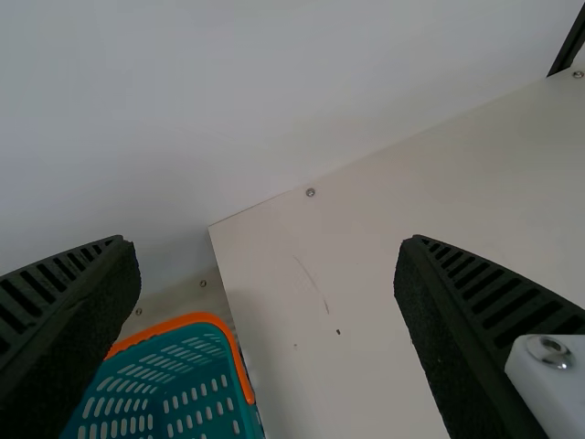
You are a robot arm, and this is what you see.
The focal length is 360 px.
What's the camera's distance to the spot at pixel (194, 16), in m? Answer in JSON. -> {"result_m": 0.295}
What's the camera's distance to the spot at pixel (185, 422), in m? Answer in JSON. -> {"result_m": 0.571}
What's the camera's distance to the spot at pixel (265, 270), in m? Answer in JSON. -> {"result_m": 0.504}
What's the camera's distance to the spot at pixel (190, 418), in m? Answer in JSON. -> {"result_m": 0.572}
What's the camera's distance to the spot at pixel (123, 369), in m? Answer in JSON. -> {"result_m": 0.493}
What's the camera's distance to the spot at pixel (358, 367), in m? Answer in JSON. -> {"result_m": 0.427}
